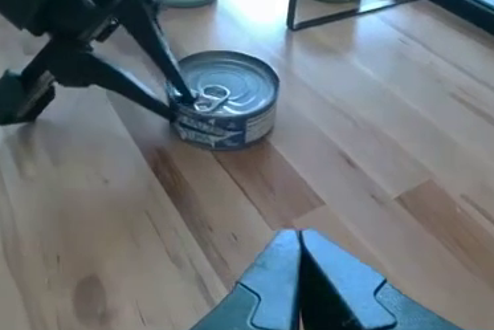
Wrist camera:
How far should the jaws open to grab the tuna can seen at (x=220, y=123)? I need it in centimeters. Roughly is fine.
8 centimeters.

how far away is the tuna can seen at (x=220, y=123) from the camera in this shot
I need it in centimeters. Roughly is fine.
30 centimeters.

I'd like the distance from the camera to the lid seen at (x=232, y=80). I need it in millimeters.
331 millimeters.

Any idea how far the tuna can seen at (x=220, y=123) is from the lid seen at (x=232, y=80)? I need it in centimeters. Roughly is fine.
5 centimeters.

